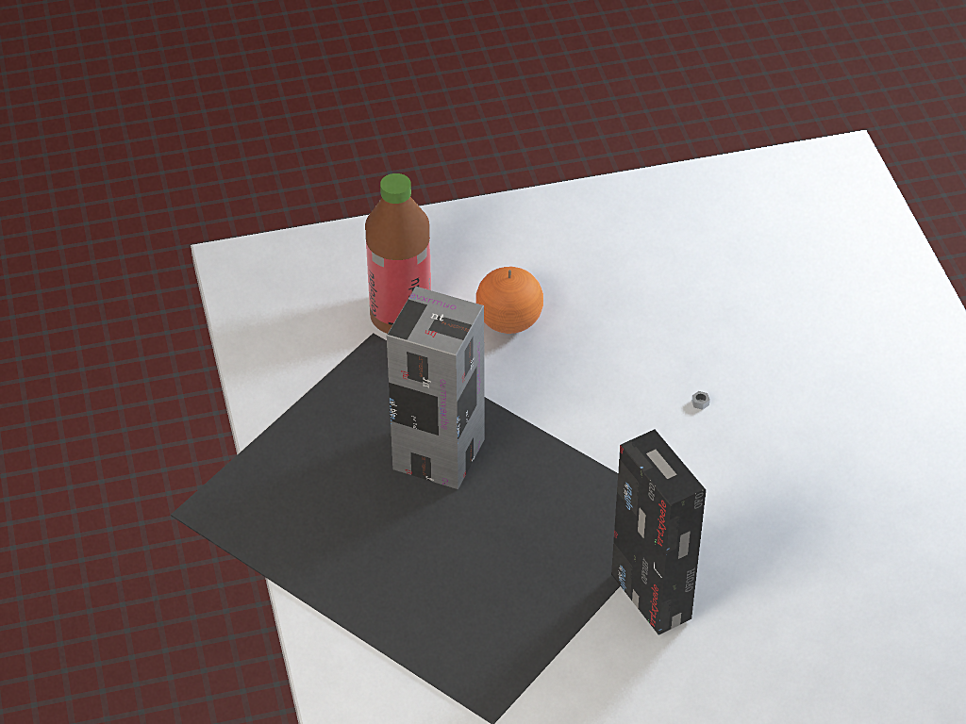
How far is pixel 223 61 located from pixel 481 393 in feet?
5.794

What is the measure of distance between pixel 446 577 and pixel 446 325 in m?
0.239

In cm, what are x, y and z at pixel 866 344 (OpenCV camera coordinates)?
(39.5, -1.8, 230.1)

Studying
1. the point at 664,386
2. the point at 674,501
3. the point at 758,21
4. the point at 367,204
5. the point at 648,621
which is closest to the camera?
the point at 674,501

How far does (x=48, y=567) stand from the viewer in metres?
3.044

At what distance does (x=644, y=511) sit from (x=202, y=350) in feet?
4.827

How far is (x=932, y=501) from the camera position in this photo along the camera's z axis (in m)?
2.160

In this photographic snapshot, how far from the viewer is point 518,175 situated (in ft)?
11.743

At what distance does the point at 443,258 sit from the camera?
2388 mm

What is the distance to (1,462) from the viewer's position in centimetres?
317.1

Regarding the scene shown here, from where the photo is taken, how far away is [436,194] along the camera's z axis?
354.9cm

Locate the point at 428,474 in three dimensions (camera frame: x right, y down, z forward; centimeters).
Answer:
(-5.3, 10.9, 216.8)

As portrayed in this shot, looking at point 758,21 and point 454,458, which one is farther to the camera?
point 758,21

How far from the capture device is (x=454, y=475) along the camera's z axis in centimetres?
215.3

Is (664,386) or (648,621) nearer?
(648,621)

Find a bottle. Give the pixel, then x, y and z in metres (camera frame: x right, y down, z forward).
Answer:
(395, 251), at (-0.087, -0.110, 2.221)

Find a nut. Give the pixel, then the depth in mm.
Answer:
(703,397), 2246 mm

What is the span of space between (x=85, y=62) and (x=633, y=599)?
202.1 cm

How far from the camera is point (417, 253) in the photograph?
223.3 cm
